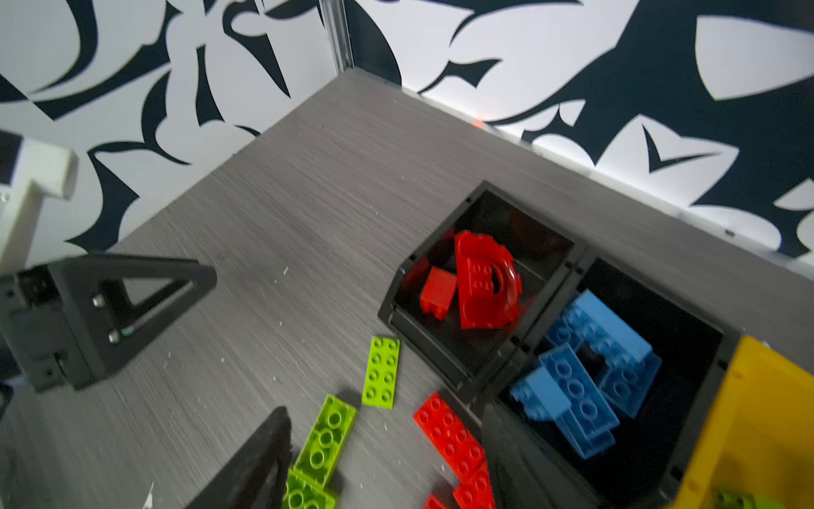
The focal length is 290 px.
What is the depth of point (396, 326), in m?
0.300
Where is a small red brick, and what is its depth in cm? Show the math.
Position in the image: (438, 291)
Opposite edges: (423, 288), (452, 298)
Size in pixels = sqrt((452 - 423)**2 + (298 - 288)**2) = 31 px
Actual size ~ 3.3 cm
Distance = focal length * actual size / size in pixels = 290 * 3.3 / 31 = 30.9 cm
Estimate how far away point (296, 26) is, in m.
0.542
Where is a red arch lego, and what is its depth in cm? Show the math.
Position in the image: (484, 286)
Opposite edges: (487, 235), (490, 328)
Size in pixels = sqrt((490 - 487)**2 + (328 - 235)**2) = 93 px
Actual size ~ 9.7 cm
Distance = focal length * actual size / size in pixels = 290 * 9.7 / 93 = 30.2 cm
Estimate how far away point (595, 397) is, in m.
0.241
